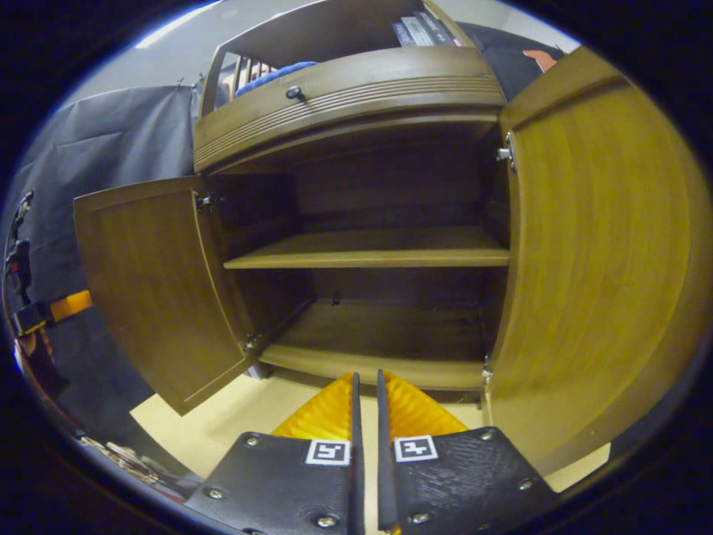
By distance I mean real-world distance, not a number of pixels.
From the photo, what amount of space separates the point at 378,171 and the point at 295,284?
0.384m

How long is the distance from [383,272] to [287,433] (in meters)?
0.559

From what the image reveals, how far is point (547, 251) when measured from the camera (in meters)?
0.166

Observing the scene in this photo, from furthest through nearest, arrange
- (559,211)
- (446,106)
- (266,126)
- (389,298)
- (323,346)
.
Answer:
1. (389,298)
2. (323,346)
3. (266,126)
4. (446,106)
5. (559,211)

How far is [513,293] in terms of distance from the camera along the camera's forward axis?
247mm

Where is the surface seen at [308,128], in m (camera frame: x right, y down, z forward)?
(-0.063, -0.204, 0.262)

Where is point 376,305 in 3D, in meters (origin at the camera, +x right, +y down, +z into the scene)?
(0.056, 0.118, 0.658)

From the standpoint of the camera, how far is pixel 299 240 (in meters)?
0.527

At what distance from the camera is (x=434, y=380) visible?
0.359 m

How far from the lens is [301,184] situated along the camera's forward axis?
578 millimetres

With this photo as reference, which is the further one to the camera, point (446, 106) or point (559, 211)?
point (446, 106)

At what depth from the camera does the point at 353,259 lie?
0.333 meters

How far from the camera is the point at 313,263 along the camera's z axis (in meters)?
0.353

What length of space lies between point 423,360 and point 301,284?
0.394 metres

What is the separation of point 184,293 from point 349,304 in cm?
44.7

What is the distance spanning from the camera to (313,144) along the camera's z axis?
1.002ft

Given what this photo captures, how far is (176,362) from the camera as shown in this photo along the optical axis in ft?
0.981

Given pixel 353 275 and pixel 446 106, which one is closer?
pixel 446 106

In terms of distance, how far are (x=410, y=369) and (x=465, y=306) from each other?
0.926ft

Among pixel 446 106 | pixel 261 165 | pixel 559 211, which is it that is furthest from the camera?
pixel 261 165

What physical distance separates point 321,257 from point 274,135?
216mm

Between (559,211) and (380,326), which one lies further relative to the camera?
(380,326)

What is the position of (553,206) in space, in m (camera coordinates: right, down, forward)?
(0.161, -0.059, 0.145)
